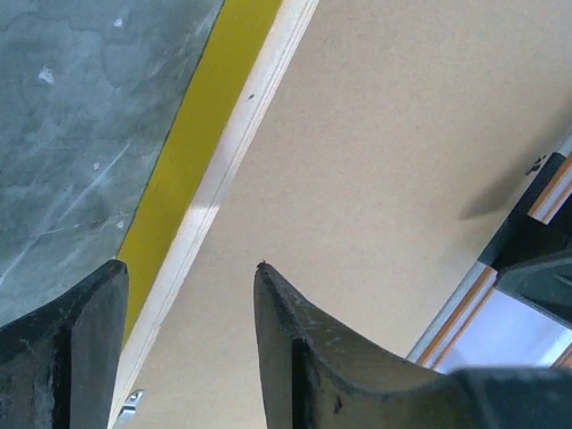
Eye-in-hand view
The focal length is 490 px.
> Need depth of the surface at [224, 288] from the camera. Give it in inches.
About 8.7in.
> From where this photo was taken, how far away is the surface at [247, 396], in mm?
I'd say 305mm.
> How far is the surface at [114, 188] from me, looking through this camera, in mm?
That's 149mm.
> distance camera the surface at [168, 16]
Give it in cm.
Roughly 13.0cm.
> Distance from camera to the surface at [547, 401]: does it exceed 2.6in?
No
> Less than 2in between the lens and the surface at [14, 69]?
No
